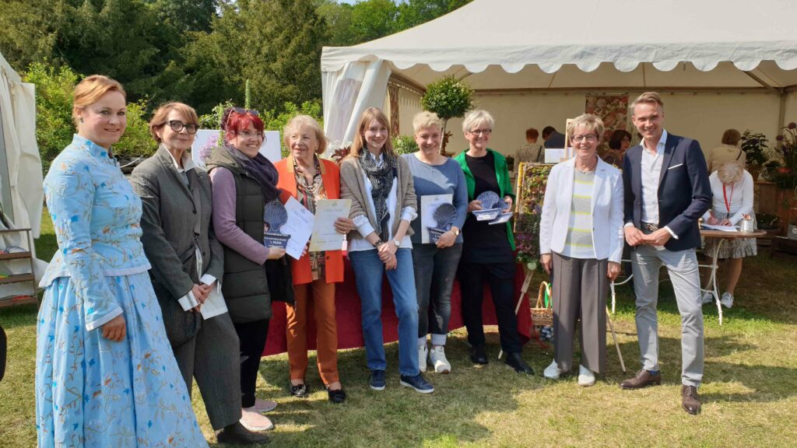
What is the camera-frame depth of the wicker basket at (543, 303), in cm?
395.9
